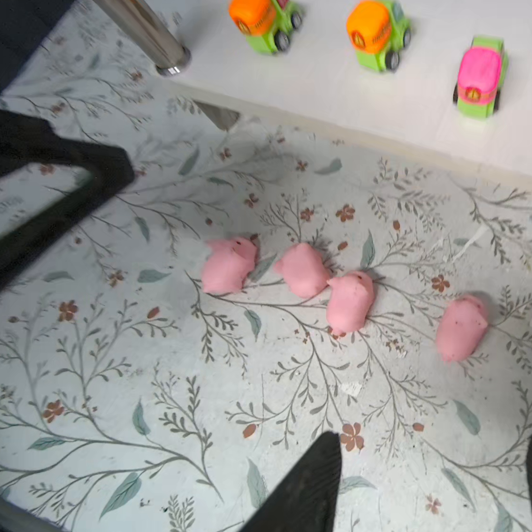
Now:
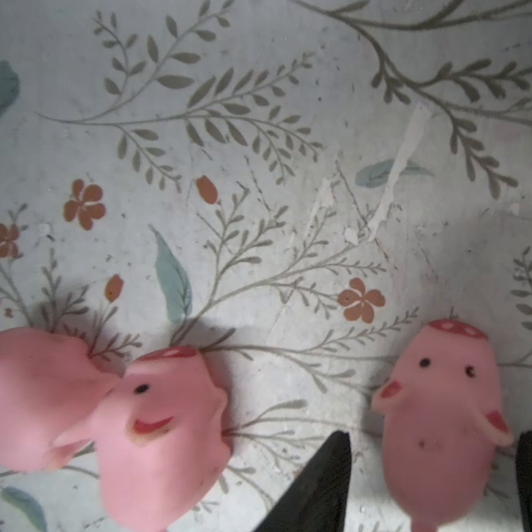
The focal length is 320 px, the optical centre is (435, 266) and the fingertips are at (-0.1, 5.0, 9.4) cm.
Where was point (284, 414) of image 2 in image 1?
[392, 316]
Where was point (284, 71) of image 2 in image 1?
[440, 198]
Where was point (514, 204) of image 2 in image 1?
[507, 268]
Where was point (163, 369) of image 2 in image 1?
[364, 276]
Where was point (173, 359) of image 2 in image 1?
[365, 274]
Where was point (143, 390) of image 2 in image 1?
[359, 277]
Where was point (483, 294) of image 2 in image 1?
[487, 295]
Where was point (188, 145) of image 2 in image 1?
[396, 208]
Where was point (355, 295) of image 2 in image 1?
[438, 280]
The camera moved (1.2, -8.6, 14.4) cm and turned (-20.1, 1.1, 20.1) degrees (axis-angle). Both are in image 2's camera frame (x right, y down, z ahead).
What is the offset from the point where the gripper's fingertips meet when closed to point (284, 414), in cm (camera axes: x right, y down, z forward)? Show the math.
Same point in image 1: (392, 316)
Lens distortion: small
Corrected for the turn = (392, 316) rotated by (20.1, -1.1, -20.1) degrees = (386, 218)
Parallax in y = 218 − 414 = -196 px
Pixels from centre = 218 − 266 = -48 px
Depth = (focal length × move down − pixels from centre × move ahead) ÷ parallax = (320 × (-8.6) − (-48) × 14.4) ÷ (-196) = (-2752 − (-691.2)) ÷ (-196) = -2060.8 ÷ (-196) = 10.5 cm
Right of the camera ≈ -4.9 cm
Down from the camera ≈ 4.6 cm
From the fingertips = (right, down, depth) − fingertips = (-4.9, 4.6, 10.5) − (-0.1, 5.0, 9.4) = (-4.8, -0.4, 1.1) cm
Would the fingertips close on that exact spot? maybe
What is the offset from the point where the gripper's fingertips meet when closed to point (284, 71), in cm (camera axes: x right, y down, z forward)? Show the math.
Same point in image 1: (440, 198)
Lens distortion: small
Corrected for the turn = (440, 198) rotated by (20.1, -1.1, -20.1) degrees = (385, 72)
Parallax in x = 385 − 284 = 101 px
Pixels from centre = 385 − 435 = -50 px
Depth = (focal length × move right − pixels from centre × move ahead) ÷ parallax = (320 × 1.2 − (-50) × 14.4) ÷ 101 = (384 − (-720)) ÷ 101 = 1104 ÷ 101 = 10.9 cm
Right of the camera ≈ -5.1 cm
Down from the camera ≈ -6.2 cm
From the fingertips = (right, down, depth) − fingertips = (-5.1, -6.2, 10.9) − (-0.1, 5.0, 9.4) = (-5.0, -11.2, 1.5) cm
Would the fingertips close on that exact spot? no
